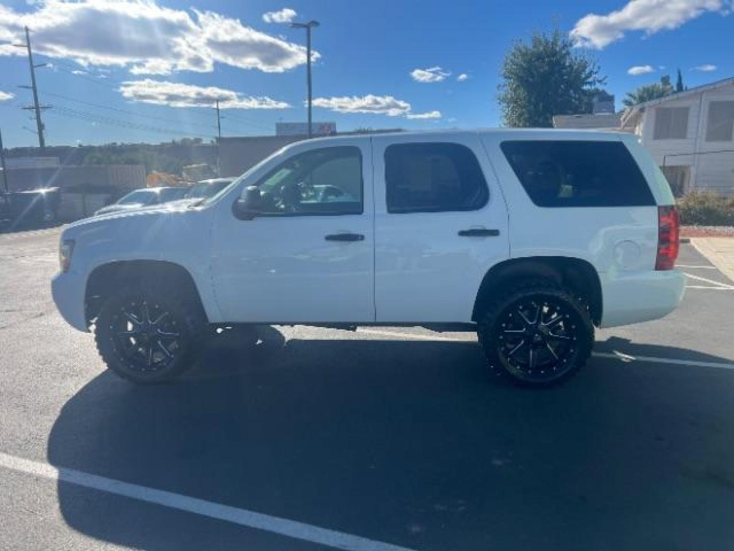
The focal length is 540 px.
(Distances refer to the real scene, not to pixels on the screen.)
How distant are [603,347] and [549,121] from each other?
118 feet

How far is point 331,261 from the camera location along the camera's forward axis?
13.8 ft

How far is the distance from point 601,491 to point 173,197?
607 inches

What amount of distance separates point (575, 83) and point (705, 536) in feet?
135

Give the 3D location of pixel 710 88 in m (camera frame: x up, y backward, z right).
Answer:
(7.95, -22.81, 14.62)

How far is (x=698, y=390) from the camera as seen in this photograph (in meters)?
4.35

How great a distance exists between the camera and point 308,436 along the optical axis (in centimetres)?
366

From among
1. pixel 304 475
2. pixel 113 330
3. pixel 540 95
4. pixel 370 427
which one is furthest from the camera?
pixel 540 95

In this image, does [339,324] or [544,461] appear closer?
[544,461]

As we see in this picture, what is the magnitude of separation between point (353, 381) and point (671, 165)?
25.0 m

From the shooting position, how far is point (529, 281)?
4277 mm

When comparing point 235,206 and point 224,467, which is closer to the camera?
point 224,467

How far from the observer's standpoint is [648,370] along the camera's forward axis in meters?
4.83

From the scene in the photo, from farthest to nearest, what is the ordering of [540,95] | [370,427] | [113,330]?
[540,95], [113,330], [370,427]

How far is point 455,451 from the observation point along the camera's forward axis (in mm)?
3451

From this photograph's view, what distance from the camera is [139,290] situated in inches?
173

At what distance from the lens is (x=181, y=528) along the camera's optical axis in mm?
2736

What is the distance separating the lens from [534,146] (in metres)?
4.30

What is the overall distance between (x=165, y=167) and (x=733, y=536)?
66466mm

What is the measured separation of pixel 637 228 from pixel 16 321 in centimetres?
709

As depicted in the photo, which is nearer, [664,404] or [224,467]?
[224,467]

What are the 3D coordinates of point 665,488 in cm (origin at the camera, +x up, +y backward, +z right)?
(-120, -302, 168)

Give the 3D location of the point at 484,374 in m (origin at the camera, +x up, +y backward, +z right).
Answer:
(-0.88, -4.78, 1.05)
